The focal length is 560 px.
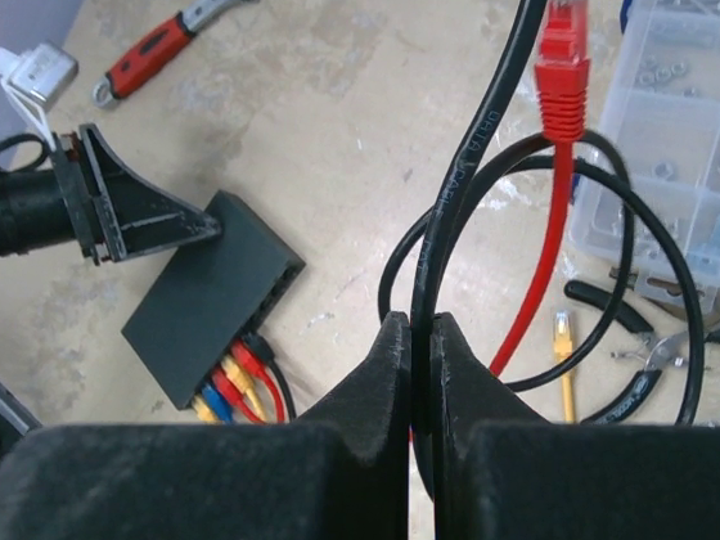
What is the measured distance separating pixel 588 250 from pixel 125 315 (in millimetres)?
433

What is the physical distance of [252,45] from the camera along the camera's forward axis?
0.53 metres

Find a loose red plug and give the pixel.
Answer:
[562, 57]

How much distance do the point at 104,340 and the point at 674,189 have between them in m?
0.51

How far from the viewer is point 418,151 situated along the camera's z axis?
1.403ft

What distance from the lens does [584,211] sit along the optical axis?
1.051ft

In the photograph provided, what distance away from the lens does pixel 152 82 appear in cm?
58.4

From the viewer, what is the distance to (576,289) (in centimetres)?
34.7

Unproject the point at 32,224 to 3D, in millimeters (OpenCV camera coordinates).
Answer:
(-226, -32, 416)

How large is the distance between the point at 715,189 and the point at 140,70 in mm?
524

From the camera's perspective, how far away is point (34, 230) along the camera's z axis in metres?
0.42

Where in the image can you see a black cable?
[477, 152]

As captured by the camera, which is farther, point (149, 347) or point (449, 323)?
point (149, 347)

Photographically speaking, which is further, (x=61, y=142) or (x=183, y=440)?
(x=61, y=142)

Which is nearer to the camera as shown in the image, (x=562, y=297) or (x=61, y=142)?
(x=562, y=297)

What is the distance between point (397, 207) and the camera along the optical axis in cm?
43.0

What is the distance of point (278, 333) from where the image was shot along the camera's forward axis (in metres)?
0.47

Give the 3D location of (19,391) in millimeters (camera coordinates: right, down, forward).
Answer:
(-347, 125, 620)

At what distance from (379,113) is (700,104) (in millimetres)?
237

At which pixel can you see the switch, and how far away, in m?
(210, 295), 0.478 m
